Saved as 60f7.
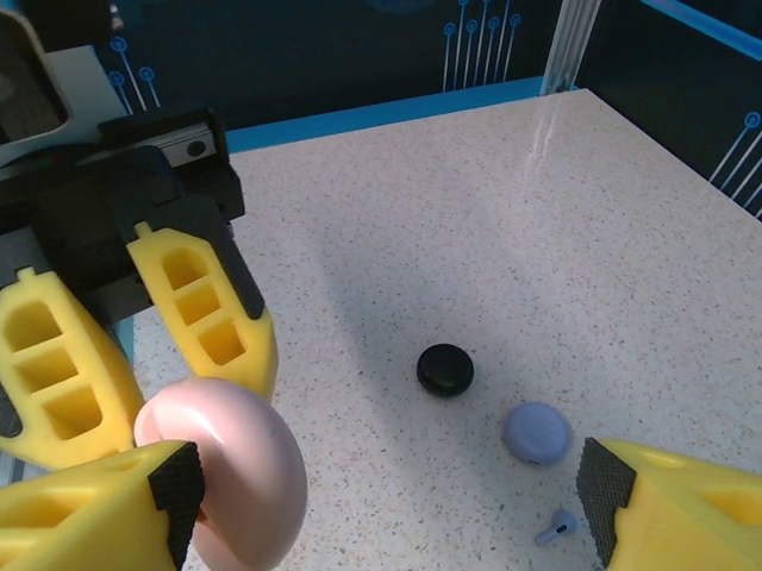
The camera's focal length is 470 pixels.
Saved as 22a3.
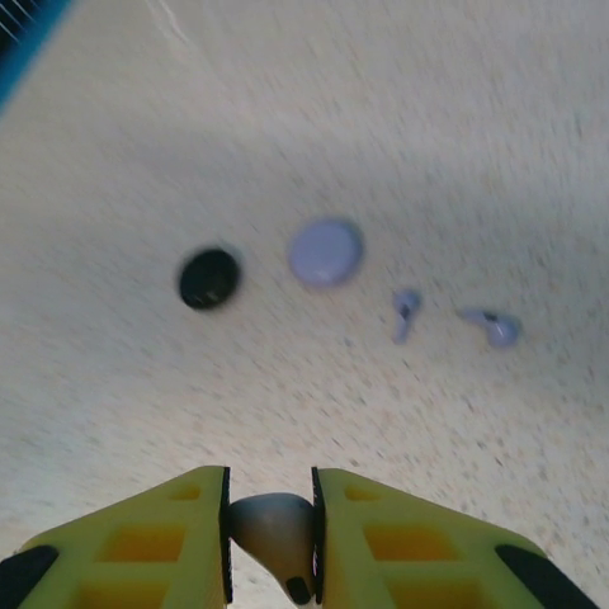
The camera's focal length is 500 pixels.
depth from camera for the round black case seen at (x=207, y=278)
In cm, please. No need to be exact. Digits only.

36

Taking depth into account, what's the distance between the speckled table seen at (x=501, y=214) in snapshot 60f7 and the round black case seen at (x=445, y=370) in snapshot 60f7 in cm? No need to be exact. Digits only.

24

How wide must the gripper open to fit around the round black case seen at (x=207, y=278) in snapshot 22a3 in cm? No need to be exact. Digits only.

5

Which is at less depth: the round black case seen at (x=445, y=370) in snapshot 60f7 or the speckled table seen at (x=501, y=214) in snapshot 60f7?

round black case

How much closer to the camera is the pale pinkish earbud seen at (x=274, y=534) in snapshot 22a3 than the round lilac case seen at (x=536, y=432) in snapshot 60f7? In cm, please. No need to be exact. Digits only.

27

